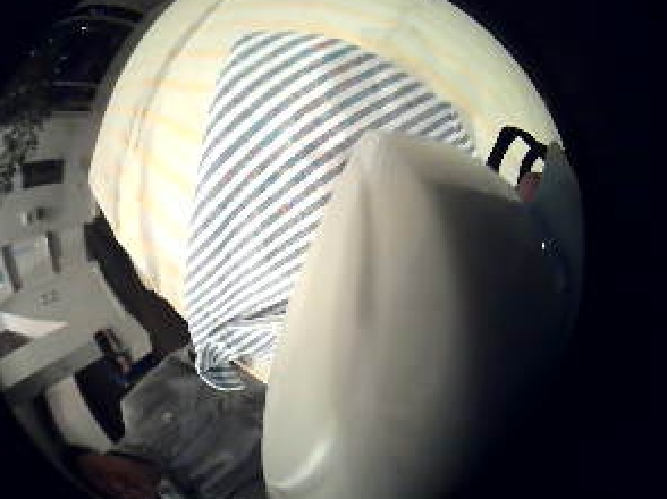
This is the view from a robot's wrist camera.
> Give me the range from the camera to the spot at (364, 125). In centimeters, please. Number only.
13
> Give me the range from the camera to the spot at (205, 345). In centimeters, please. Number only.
18
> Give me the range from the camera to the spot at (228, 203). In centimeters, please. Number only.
14
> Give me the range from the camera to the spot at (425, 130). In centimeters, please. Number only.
13
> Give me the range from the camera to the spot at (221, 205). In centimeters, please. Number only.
14
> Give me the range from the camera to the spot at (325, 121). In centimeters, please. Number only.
12
